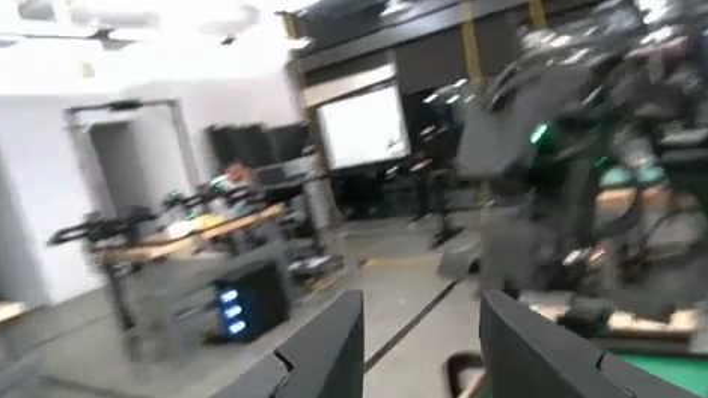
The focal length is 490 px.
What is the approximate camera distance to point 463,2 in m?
4.761

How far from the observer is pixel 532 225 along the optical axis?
37.0cm

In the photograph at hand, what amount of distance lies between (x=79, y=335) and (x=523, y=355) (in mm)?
4870

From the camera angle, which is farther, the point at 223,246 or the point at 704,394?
the point at 223,246

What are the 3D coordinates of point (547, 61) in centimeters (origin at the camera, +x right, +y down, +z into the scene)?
(15.7, -11.1, 39.4)

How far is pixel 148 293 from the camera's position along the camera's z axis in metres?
3.248

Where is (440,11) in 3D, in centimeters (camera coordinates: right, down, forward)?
(85.9, -184.4, 488.0)

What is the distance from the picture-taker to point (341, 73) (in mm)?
5490

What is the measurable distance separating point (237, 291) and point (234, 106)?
9.381 ft

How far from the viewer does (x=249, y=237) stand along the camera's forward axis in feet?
12.423

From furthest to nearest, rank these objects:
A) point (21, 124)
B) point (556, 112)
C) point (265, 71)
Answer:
point (265, 71)
point (21, 124)
point (556, 112)

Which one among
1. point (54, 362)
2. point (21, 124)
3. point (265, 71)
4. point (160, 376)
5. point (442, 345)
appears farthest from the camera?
point (265, 71)

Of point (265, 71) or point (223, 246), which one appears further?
point (265, 71)

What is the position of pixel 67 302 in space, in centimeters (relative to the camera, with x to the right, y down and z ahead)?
(-303.8, 109.9, 522.9)

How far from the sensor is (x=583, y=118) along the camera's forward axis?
371 millimetres

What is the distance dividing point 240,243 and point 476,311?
1.838 meters

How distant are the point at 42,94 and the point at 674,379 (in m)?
5.563

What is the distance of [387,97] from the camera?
16.985 feet

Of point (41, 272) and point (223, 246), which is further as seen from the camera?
point (41, 272)

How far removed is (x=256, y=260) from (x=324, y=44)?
296.6 cm

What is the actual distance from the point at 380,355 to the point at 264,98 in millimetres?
3750

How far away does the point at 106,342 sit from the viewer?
3814mm

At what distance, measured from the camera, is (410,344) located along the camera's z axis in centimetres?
272.6
